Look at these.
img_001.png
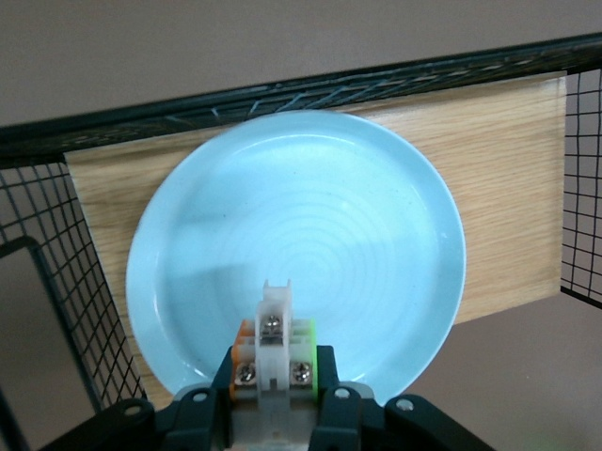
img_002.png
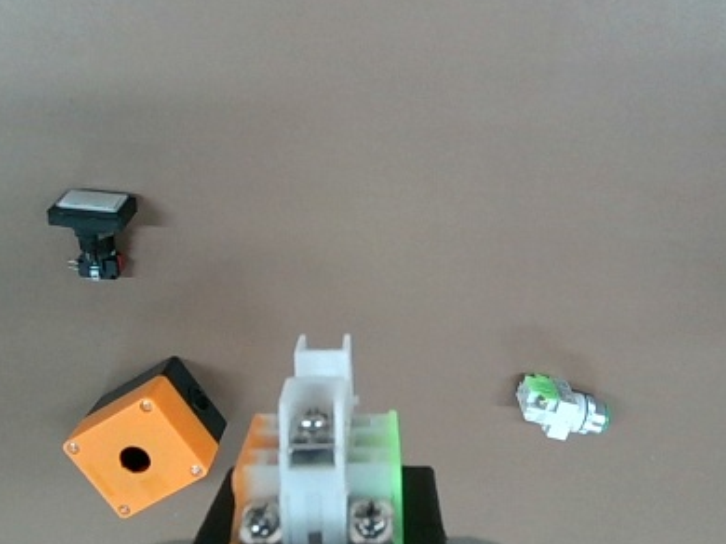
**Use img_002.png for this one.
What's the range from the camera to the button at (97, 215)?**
0.483 m

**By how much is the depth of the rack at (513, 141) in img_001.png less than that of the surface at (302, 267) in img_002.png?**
0.294 m

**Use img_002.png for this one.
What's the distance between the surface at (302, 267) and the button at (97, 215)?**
0.143 m

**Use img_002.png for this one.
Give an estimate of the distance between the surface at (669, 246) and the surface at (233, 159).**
0.311 m

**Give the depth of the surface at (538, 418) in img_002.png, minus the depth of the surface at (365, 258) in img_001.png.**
0.298 m

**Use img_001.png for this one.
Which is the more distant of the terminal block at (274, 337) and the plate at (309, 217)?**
the plate

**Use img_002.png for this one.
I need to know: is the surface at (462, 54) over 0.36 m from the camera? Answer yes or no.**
yes

